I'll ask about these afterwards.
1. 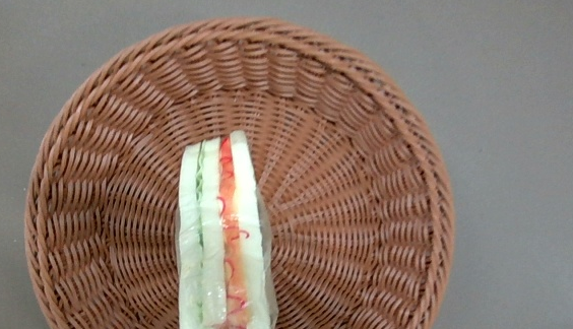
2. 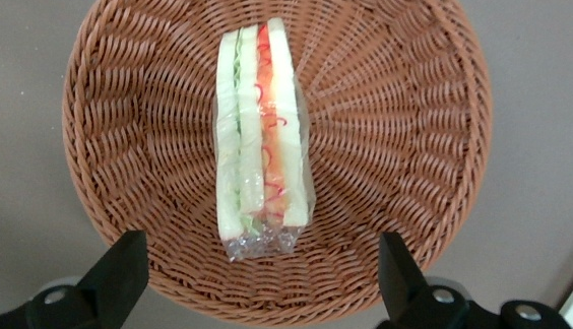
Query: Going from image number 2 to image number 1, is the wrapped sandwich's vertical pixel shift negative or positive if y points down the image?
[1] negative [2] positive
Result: [2]
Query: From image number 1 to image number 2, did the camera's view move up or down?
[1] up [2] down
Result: [2]
